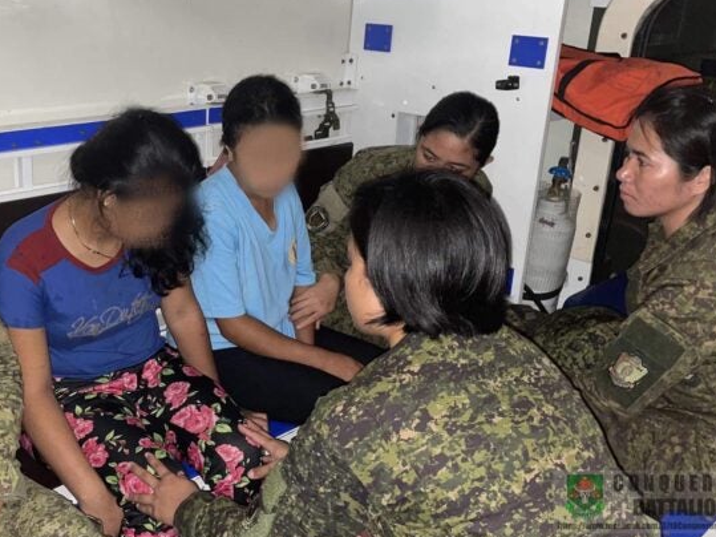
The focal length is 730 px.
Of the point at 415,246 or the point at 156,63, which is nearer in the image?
the point at 415,246

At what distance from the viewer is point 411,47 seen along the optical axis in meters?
2.70

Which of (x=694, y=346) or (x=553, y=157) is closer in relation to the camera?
(x=694, y=346)

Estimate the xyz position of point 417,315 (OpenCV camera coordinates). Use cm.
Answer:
(8, 6, 98)

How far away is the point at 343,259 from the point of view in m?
2.25

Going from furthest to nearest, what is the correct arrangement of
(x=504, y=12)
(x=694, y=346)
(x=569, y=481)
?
(x=504, y=12), (x=694, y=346), (x=569, y=481)

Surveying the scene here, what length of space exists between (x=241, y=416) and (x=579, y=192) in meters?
2.04

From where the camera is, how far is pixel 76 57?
6.42 ft

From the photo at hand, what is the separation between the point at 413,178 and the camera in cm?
101

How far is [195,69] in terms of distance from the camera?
2.27 metres

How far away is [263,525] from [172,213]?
59 cm

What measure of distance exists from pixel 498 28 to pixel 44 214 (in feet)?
5.57

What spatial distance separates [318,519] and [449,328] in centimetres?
32

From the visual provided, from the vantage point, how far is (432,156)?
6.77ft

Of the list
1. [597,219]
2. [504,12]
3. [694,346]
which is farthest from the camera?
[597,219]

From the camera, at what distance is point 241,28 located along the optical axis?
2.37m

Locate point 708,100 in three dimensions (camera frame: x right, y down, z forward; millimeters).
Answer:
(770, -369, 1604)

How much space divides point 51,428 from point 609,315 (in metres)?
1.54

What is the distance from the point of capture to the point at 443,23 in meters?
2.61

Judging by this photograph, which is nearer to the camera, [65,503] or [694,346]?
[65,503]

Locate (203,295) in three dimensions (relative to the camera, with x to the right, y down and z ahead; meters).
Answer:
(-0.36, 0.06, 1.73)

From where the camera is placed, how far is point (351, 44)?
2816mm

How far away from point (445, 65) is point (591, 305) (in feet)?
3.24
